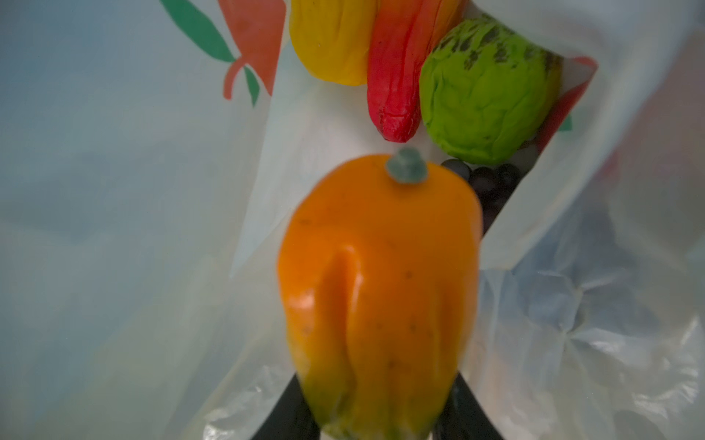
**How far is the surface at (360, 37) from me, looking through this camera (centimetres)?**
about 14.6 cm

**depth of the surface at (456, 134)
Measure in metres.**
about 0.128 m

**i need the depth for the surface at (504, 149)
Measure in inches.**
about 4.9 in

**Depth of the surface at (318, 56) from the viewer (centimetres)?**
about 14.9 cm

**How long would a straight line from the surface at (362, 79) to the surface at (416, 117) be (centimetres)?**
about 4.5 cm

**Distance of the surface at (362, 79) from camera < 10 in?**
yes

